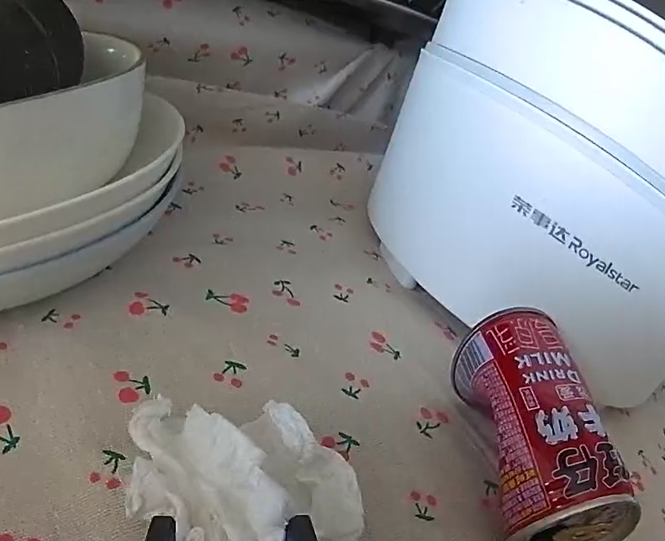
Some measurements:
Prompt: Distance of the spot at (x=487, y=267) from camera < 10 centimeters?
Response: No

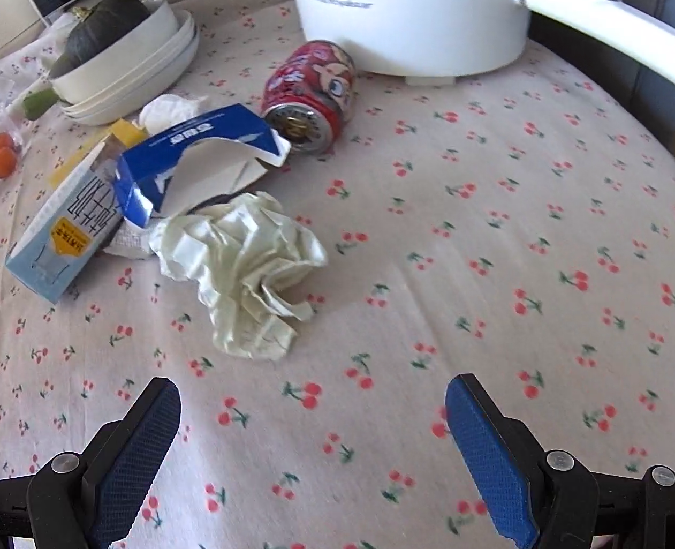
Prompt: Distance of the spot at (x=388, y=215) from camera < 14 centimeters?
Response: No

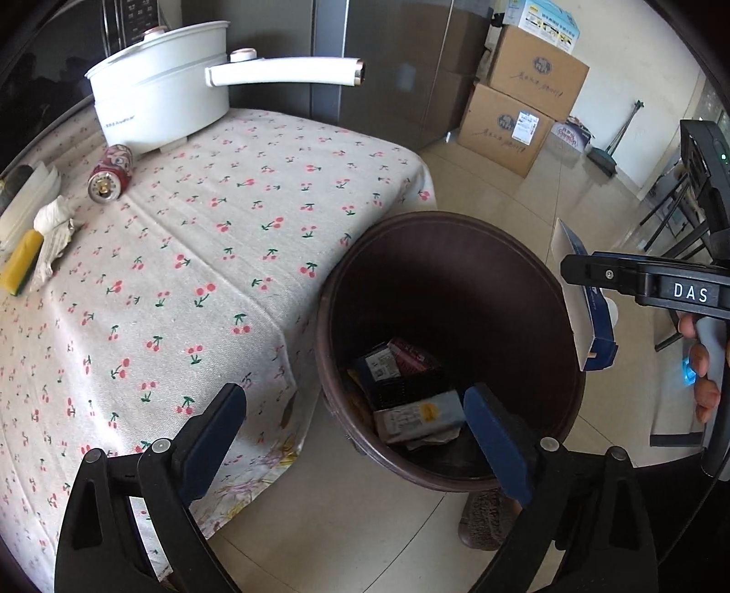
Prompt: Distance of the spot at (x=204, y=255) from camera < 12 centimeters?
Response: No

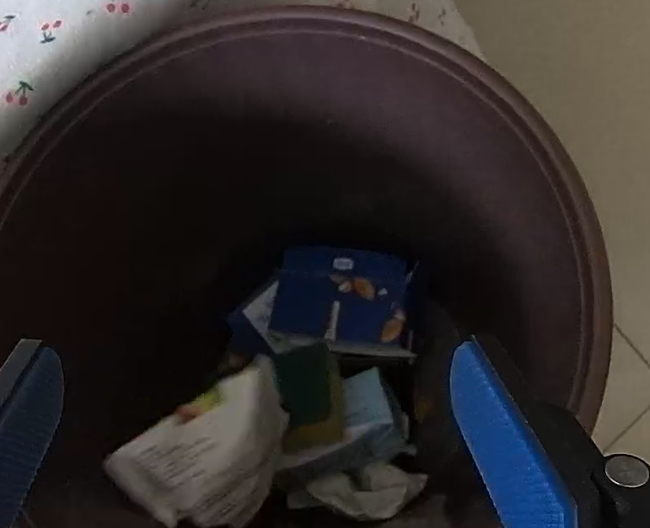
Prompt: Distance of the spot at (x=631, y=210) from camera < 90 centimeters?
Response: Yes

